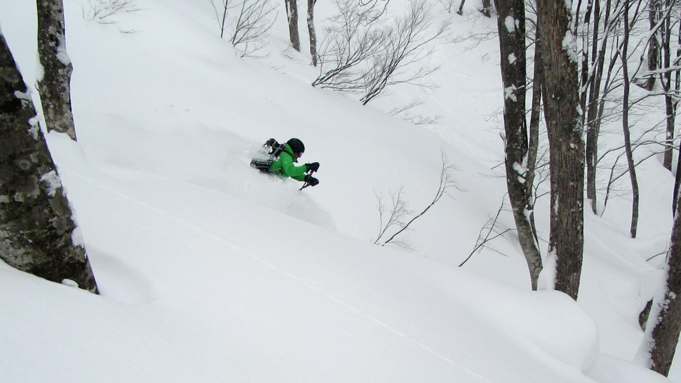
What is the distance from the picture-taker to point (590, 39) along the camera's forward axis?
13312 mm

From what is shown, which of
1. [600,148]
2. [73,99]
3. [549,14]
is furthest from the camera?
[600,148]

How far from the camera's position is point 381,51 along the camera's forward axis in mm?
10573

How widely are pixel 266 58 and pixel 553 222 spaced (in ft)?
29.3

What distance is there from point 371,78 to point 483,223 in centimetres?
467

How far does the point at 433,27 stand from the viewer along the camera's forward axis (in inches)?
772

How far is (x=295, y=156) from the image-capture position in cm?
577

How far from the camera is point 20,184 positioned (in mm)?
1650

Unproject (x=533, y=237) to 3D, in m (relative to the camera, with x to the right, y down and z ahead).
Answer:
(2.31, 0.55, 4.90)

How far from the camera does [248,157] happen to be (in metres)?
6.38

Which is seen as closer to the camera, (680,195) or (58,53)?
(680,195)

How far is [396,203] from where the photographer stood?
694cm

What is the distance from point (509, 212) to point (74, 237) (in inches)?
354

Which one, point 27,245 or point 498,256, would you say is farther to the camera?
point 498,256

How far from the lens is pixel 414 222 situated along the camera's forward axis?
287 inches

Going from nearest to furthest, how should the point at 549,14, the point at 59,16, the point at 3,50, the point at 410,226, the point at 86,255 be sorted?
the point at 3,50, the point at 86,255, the point at 549,14, the point at 59,16, the point at 410,226

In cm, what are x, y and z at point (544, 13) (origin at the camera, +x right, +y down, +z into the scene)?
(161, -140, 327)

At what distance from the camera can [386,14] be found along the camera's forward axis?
19.9 meters

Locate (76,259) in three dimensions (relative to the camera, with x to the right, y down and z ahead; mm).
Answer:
(-1146, 297, 1823)

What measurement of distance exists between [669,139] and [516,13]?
8.75 meters

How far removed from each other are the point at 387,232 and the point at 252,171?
8.15 feet

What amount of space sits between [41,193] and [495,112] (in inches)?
540

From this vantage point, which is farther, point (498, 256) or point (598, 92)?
point (598, 92)
